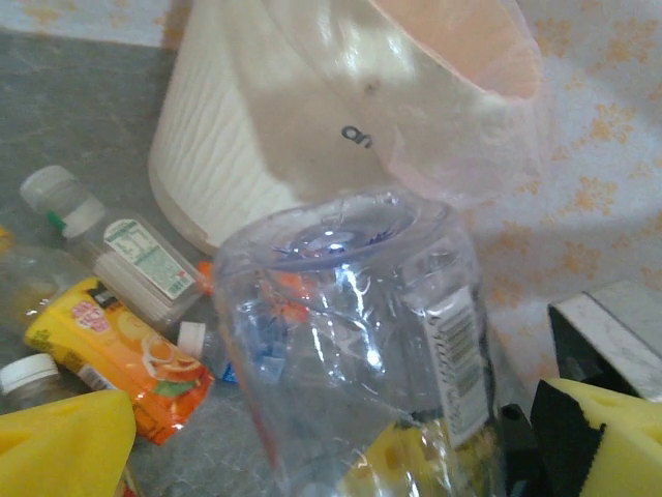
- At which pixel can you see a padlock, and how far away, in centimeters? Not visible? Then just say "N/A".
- N/A
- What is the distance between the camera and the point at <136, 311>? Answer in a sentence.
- Looking through the camera, the point at <136, 311> is about 32.0 cm away.
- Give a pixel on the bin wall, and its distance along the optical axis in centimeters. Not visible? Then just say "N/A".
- <238, 124>, 28.8 cm
